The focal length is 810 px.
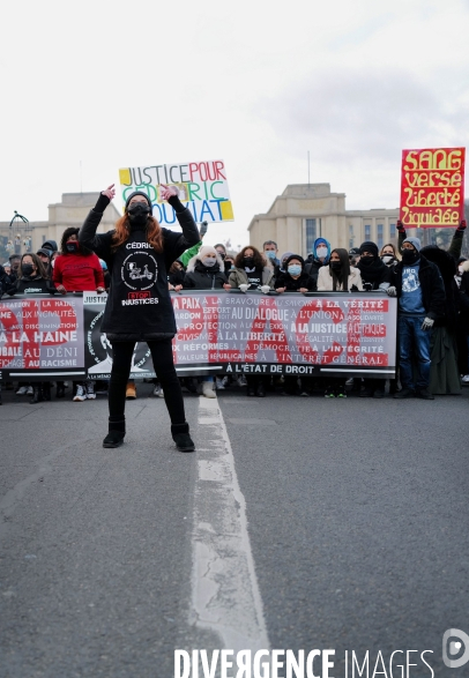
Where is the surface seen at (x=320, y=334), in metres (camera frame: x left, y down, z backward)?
(-1.11, -0.06, -10.38)

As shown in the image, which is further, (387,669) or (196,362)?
(196,362)

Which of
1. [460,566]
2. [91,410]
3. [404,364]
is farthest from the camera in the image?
[404,364]

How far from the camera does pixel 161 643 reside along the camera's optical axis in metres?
2.67

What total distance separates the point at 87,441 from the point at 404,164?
31.5ft

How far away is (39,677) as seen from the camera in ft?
8.10

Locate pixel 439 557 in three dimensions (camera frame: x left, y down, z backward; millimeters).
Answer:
(-909, 968, -3574)

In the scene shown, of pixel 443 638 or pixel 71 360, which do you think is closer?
pixel 443 638

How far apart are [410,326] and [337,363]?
105 cm

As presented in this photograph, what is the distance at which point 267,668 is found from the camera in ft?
8.31

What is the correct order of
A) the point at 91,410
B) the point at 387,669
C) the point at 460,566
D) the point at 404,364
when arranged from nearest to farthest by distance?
the point at 387,669, the point at 460,566, the point at 91,410, the point at 404,364

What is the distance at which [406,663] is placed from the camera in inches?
102

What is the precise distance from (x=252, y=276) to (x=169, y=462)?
18.1 ft

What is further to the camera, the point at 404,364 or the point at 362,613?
the point at 404,364

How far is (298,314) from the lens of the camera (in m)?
10.4

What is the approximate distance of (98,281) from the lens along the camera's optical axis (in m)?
10.2

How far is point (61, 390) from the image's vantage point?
10.6 m

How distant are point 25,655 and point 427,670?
129 centimetres

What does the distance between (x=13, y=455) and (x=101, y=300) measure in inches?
175

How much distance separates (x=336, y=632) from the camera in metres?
2.77

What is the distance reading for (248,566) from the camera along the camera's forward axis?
3419 millimetres

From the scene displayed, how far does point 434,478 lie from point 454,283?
20.3 feet

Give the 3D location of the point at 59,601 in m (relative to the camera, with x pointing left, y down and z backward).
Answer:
(0.66, 0.99, -3.05)
